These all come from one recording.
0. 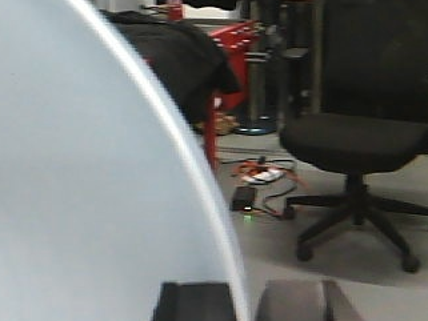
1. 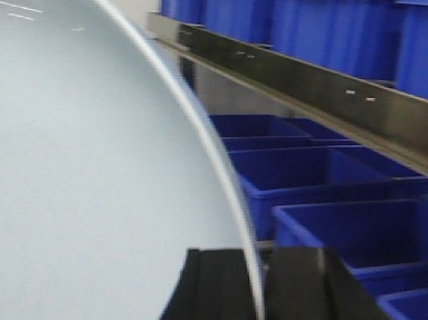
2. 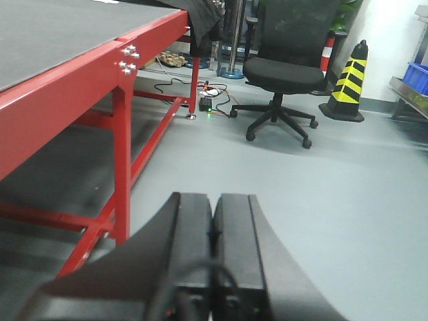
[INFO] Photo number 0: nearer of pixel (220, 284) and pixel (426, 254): pixel (220, 284)
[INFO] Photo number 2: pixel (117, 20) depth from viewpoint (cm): 109
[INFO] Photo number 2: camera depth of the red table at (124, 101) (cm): 87
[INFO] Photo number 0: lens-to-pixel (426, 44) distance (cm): 240
